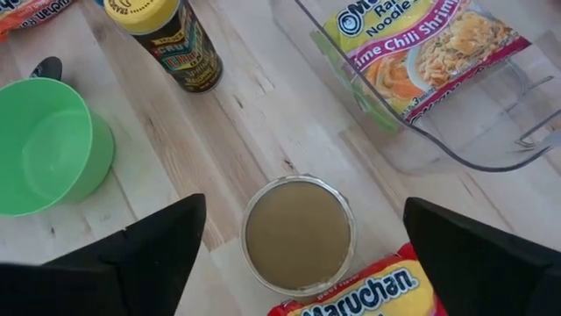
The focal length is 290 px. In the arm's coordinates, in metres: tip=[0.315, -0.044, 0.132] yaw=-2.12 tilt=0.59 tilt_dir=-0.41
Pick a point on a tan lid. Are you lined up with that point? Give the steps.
Tan lid: at (298, 233)
Where the gripper would land: (309, 212)
Offset right in the picture ~ -0.006 m
Offset up in the picture ~ -0.009 m
Picture right, in the arm's axes = (cos(yaw), sin(yaw)) = (cos(-2.12), sin(-2.12)) = (-0.522, -0.853)
Picture up, in the arm's axes = (-sin(yaw), cos(yaw)) = (0.853, -0.522)
Move = offset right * picture right + offset up * picture up = -0.006 * (-0.522, -0.853) + (-0.009) * (0.853, -0.522) = (-0.005, 0.010) m
New position = tip + move = (0.315, -0.044) + (-0.005, 0.010) = (0.310, -0.034) m
Distance to move = sqrt((-0.005)**2 + 0.010**2) = 0.011 m
Lined up (within 0.02 m)? 0.011 < 0.02, so yes
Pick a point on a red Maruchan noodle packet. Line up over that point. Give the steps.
Red Maruchan noodle packet: at (368, 294)
Where the gripper would land: (309, 212)
Offset right in the picture ~ 0.039 m
Offset up in the picture ~ -0.051 m
Picture right, in the arm's axes = (cos(yaw), sin(yaw)) = (cos(-2.12), sin(-2.12)) = (-0.522, -0.853)
Picture up, in the arm's axes = (-sin(yaw), cos(yaw)) = (0.853, -0.522)
Move = offset right * picture right + offset up * picture up = 0.039 * (-0.522, -0.853) + (-0.051) * (0.853, -0.522) = (-0.064, -0.007) m
New position = tip + move = (0.315, -0.044) + (-0.064, -0.007) = (0.251, -0.051) m
Distance to move = sqrt((-0.064)**2 + (-0.007)**2) = 0.064 m
Lined up before the move (within 0.02 m)? 0.064 >= 0.02, so no
